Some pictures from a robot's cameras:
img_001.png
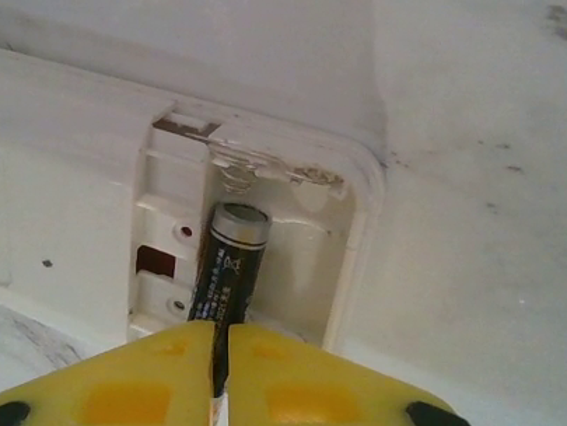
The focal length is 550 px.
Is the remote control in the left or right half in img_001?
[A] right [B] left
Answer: B
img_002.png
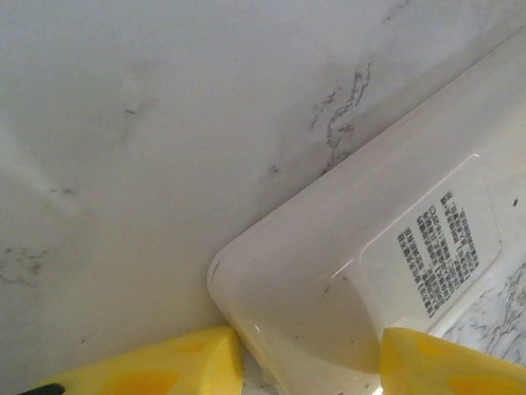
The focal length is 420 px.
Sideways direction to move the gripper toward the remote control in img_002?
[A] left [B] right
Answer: B
